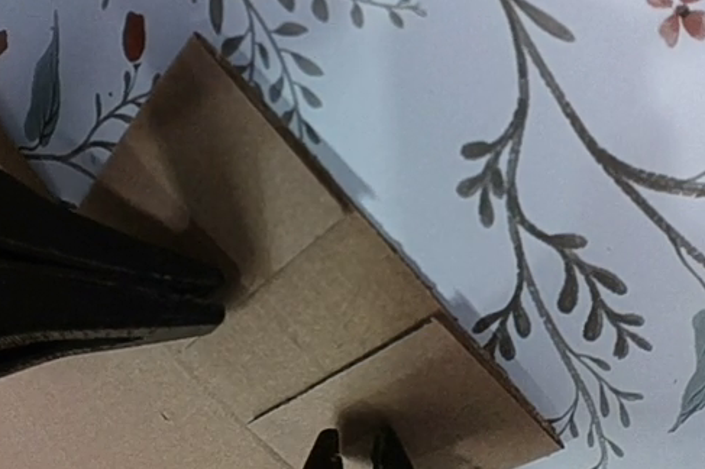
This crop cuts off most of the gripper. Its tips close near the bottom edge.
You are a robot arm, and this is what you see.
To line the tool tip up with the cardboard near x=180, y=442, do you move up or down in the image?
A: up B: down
B: down
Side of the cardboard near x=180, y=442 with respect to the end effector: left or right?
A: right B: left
B: left
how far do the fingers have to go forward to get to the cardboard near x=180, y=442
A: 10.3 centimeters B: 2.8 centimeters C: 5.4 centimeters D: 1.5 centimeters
D: 1.5 centimeters
